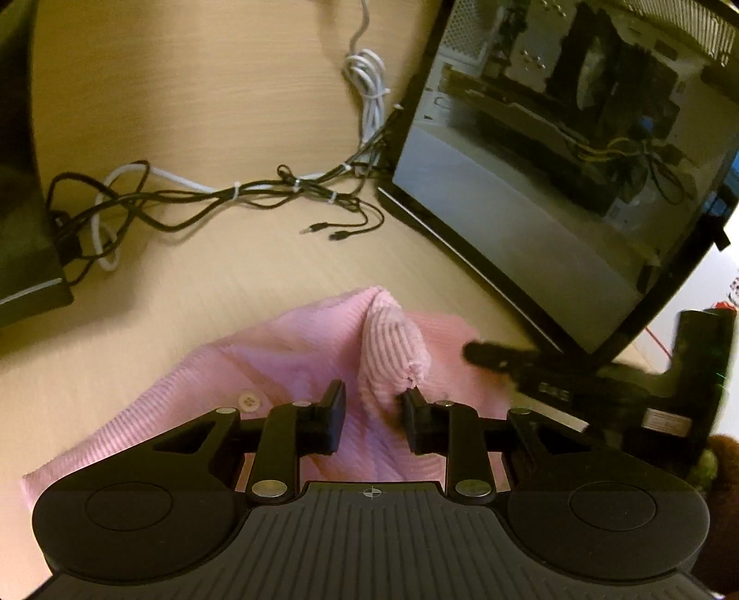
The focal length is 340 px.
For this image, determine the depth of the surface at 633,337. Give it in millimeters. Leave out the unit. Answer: 260
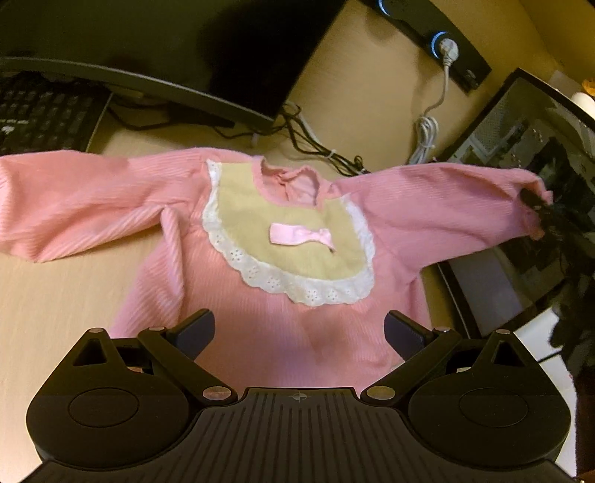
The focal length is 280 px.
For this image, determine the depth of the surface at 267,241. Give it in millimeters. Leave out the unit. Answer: 289
